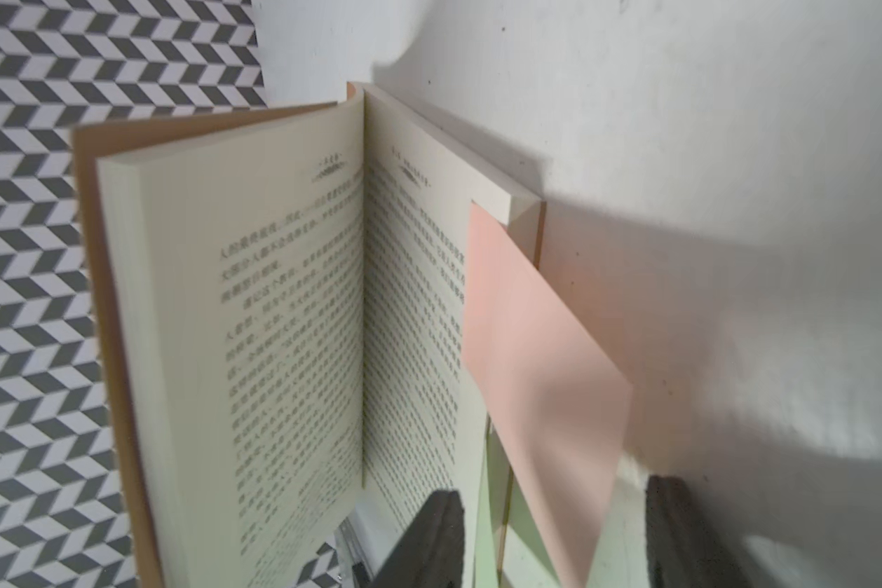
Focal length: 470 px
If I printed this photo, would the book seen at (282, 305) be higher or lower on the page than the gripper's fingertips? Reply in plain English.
The book seen at (282, 305) is higher in the photo.
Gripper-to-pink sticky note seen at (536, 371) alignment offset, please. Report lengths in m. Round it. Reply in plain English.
Shift it 0.01 m to the right and 0.01 m up.
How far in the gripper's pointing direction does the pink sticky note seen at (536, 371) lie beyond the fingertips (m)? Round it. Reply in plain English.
Roughly 0.02 m ahead of the tips.
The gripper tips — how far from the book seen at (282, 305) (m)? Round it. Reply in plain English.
Something like 0.10 m.
